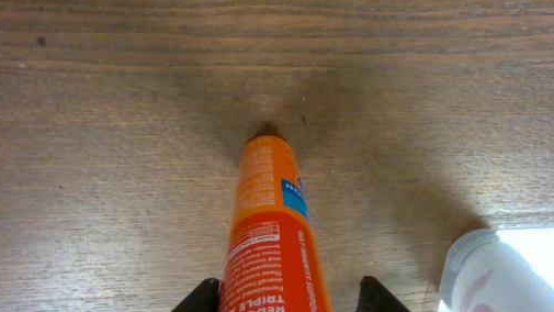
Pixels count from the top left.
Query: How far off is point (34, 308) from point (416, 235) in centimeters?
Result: Approximately 23 cm.
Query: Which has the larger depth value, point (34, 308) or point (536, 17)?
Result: Point (34, 308), I'd say.
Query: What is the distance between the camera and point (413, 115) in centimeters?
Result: It's roughly 17 cm from the lens.
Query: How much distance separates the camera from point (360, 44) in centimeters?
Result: Maybe 16 cm.
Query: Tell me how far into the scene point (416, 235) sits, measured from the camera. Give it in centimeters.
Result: It's roughly 19 cm from the lens.
